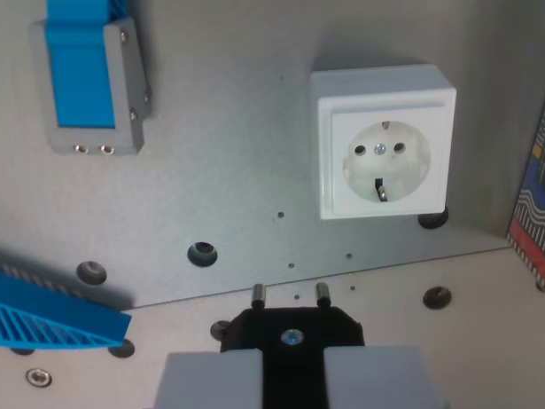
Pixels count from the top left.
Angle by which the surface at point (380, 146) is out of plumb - 78°
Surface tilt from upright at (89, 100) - 87°
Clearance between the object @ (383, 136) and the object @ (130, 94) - 8.3 cm
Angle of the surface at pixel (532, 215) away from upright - 1°
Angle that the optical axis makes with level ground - 63°
